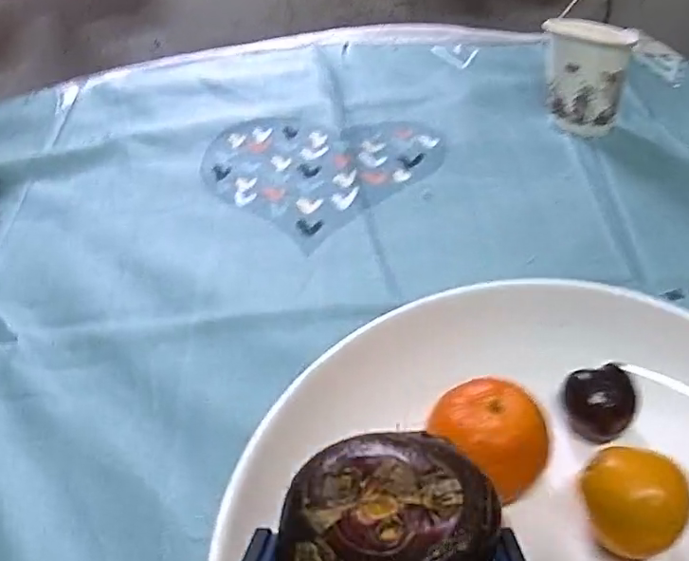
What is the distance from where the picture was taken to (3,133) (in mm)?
464

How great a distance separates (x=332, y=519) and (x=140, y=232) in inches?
10.92

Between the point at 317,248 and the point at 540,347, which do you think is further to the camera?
the point at 317,248

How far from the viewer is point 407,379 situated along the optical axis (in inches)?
8.81

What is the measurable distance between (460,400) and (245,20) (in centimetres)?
94.5

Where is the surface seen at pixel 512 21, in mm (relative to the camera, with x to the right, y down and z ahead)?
(314, -522, 1035)

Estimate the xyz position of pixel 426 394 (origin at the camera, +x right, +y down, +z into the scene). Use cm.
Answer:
(3.2, 4.4, 22.3)

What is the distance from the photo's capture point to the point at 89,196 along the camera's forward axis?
1.224 feet

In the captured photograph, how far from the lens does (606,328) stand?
0.236 m

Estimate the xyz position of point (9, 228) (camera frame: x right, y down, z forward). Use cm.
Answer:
(-22.9, -4.5, 35.5)

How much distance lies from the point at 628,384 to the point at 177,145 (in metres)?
0.342

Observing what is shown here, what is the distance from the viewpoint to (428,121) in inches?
16.74

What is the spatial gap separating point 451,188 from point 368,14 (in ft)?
2.513

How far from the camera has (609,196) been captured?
1.165 ft

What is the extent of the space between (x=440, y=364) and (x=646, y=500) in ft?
0.321

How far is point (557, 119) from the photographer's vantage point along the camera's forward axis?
42.7 cm

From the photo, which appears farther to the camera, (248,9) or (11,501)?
(248,9)

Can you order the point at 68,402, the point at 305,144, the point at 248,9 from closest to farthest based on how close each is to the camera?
the point at 68,402
the point at 305,144
the point at 248,9

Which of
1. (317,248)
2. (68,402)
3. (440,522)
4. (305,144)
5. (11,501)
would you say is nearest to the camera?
(440,522)

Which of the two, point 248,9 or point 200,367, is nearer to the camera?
point 200,367

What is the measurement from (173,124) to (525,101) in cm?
28.0

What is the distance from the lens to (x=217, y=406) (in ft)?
0.792

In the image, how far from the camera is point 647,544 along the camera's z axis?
16.2 centimetres
